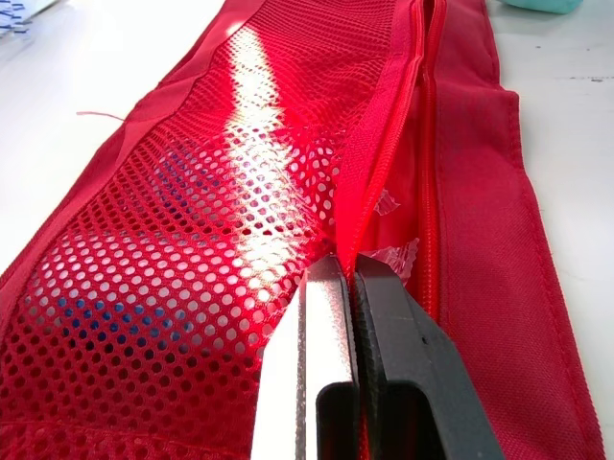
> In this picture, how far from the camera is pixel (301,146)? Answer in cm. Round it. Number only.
14
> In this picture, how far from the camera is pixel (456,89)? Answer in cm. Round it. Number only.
16
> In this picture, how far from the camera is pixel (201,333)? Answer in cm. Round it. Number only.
10
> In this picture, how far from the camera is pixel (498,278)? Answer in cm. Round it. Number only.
12
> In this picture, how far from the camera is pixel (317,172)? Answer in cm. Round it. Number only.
13
